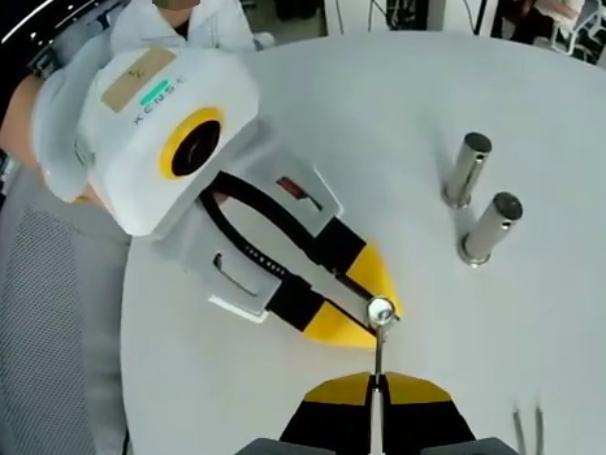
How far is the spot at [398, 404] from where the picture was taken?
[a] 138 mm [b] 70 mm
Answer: [b]
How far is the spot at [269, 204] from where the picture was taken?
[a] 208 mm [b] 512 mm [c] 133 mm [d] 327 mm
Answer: [c]
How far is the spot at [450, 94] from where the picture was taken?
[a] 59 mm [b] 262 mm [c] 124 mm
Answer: [b]
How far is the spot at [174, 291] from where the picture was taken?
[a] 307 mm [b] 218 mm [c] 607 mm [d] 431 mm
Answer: [b]
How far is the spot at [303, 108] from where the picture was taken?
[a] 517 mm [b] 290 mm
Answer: [b]
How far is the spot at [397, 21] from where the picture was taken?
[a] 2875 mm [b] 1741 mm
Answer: [b]
